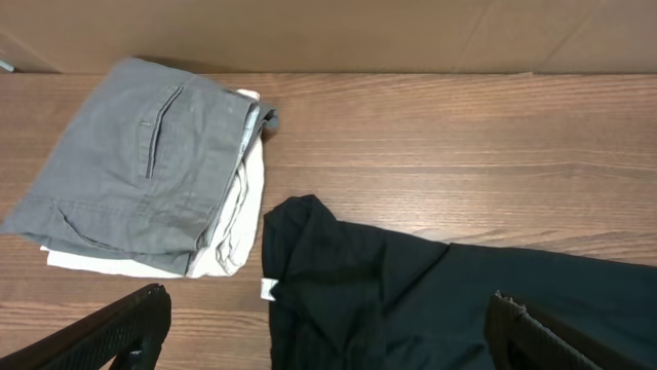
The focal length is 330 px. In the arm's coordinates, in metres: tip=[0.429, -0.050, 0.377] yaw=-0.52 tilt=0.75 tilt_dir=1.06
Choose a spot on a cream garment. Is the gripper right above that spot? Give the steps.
Cream garment: at (237, 226)
Spot straight below the gripper: (330, 291)
Gap right in the picture ≈ -0.129 m
Gap up in the picture ≈ 0.085 m
Picture right, in the arm's axes = (cos(yaw), sin(yaw)) = (cos(-0.52), sin(-0.52)) = (0.868, -0.497)
Picture up, in the arm's axes = (-sin(yaw), cos(yaw)) = (0.497, 0.868)
Move = gap right * picture right + gap up * picture up = -0.129 * (0.868, -0.497) + 0.085 * (0.497, 0.868) = (-0.070, 0.138) m
Goal = tip + move = (0.429, -0.050) + (-0.070, 0.138) = (0.359, 0.088) m
Distance to move = sqrt((-0.070)^2 + 0.138^2) = 0.155 m
Lined up (within 0.02 m)? 0.155 >= 0.02, so no
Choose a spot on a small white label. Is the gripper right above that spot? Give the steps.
Small white label: at (266, 291)
Spot straight below the gripper: (330, 291)
Gap right in the picture ≈ -0.090 m
Gap up in the picture ≈ -0.001 m
Picture right, in the arm's axes = (cos(yaw), sin(yaw)) = (cos(-0.52), sin(-0.52)) = (0.868, -0.497)
Picture up, in the arm's axes = (-sin(yaw), cos(yaw)) = (0.497, 0.868)
Move = gap right * picture right + gap up * picture up = -0.090 * (0.868, -0.497) + (-0.001) * (0.497, 0.868) = (-0.079, 0.044) m
Goal = tip + move = (0.429, -0.050) + (-0.079, 0.044) = (0.350, -0.006) m
Distance to move = sqrt((-0.079)^2 + 0.044^2) = 0.090 m
Lined up (within 0.02 m)? 0.090 >= 0.02, so no
